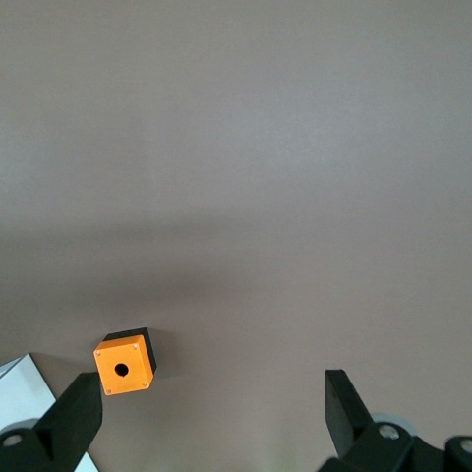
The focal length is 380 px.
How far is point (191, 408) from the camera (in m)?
0.682
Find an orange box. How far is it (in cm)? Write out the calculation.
Pixel: (125, 358)
Edges: (119, 333), (131, 390)
Apparent span = sqrt((131 - 119)**2 + (390 - 333)**2) = 58 px
Real span ~ 9.5 cm
Depth = focal length * real span / apparent span = 380 * 9.5 / 58 = 62.2 cm
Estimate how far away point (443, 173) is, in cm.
60.2
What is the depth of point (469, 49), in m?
0.568
